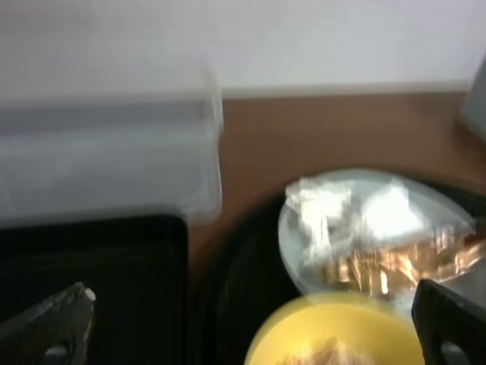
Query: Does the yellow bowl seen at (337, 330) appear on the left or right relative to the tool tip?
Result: right
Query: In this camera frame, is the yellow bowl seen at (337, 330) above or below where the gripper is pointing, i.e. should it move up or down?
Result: down
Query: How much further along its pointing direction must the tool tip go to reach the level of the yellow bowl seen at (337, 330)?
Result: 0.081 m
